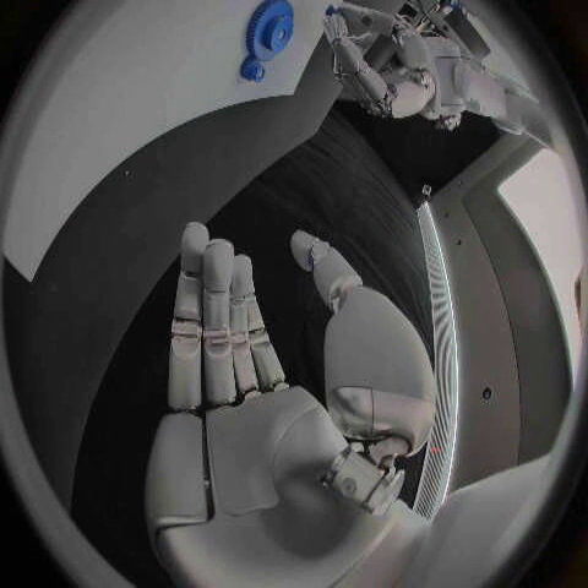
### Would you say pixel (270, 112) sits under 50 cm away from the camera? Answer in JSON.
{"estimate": true}

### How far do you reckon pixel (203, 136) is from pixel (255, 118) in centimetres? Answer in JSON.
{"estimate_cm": 10.2}

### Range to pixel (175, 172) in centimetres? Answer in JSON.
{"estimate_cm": 12.6}

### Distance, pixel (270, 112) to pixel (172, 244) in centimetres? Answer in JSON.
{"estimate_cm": 22.7}

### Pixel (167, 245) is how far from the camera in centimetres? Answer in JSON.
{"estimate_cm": 18.8}

